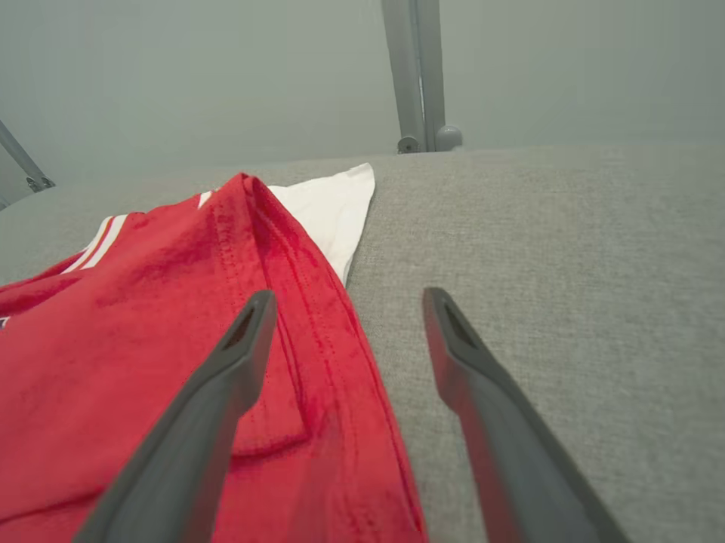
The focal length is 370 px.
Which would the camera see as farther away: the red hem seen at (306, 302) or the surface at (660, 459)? the red hem seen at (306, 302)
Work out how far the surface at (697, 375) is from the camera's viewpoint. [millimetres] approximately 131 mm
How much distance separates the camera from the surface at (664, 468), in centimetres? approximately 11 cm
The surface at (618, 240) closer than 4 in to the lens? no
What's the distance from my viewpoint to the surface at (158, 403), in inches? approximately 5 in
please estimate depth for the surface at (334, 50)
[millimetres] approximately 539 mm
